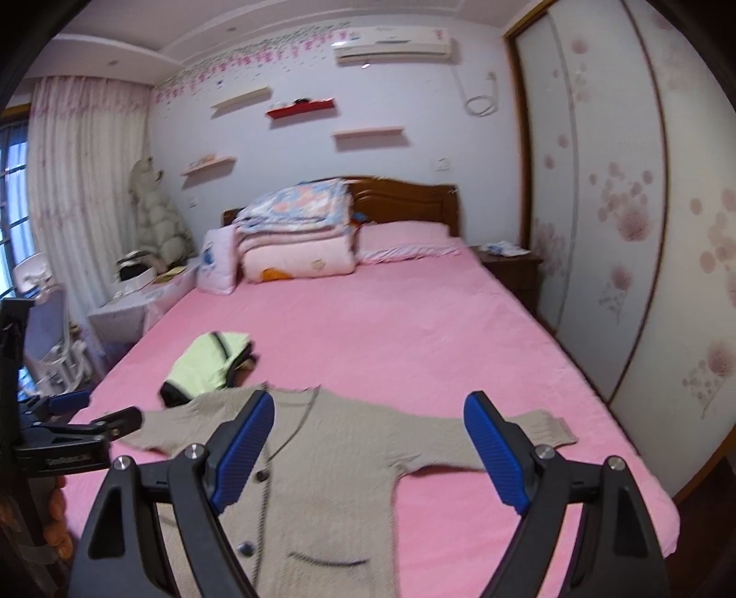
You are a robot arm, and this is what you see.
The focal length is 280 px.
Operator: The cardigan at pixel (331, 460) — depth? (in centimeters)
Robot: 50.1 cm
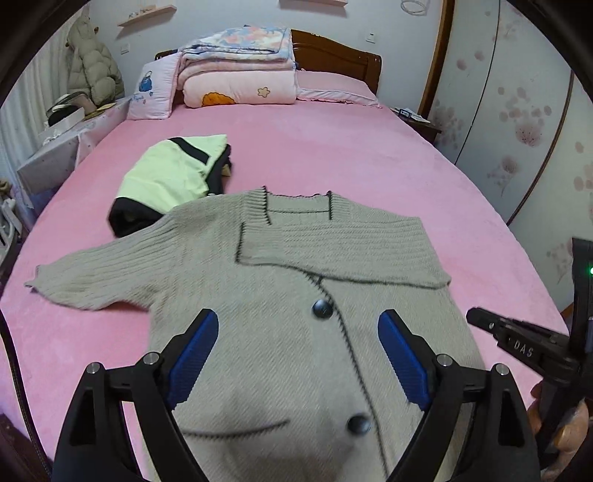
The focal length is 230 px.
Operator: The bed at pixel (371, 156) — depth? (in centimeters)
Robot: 73.9 cm
